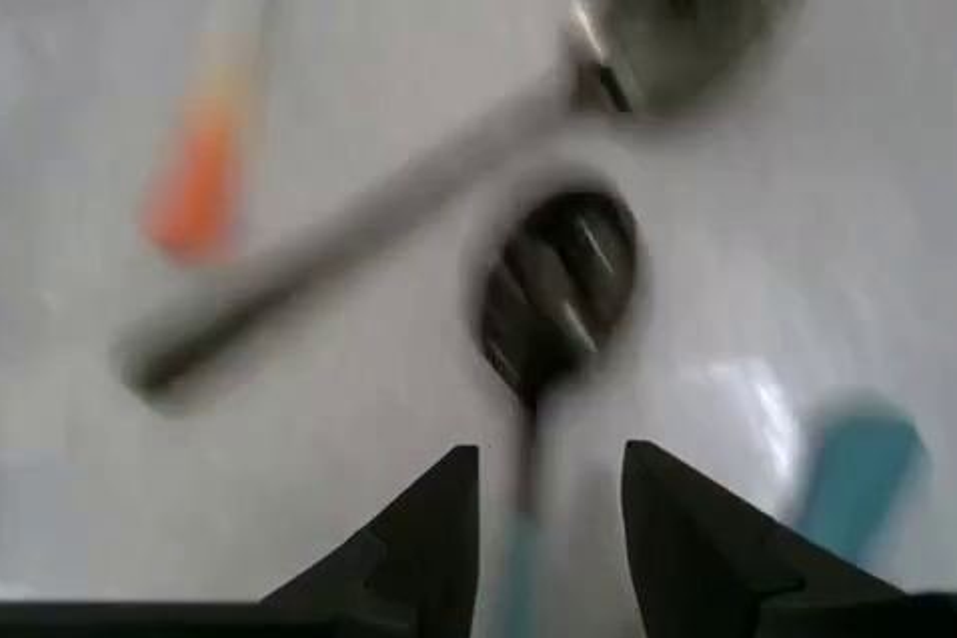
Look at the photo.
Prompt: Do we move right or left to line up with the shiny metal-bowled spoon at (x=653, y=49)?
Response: right

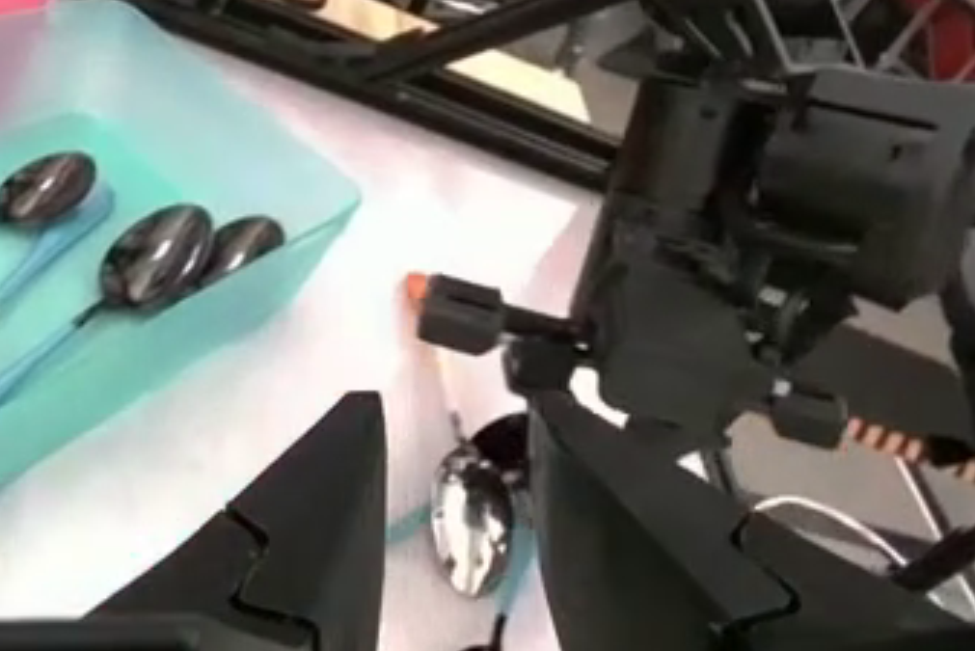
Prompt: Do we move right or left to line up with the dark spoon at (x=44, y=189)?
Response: left

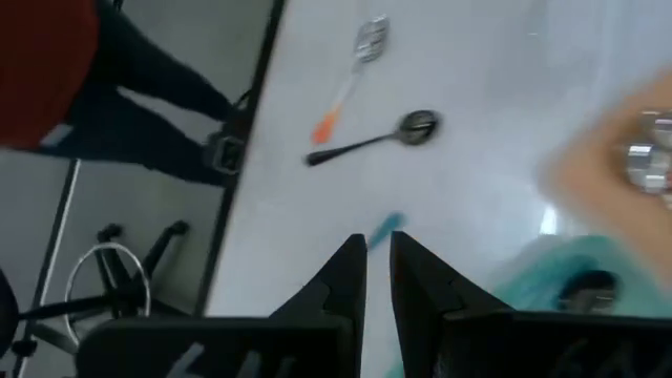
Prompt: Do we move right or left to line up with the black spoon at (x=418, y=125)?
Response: right

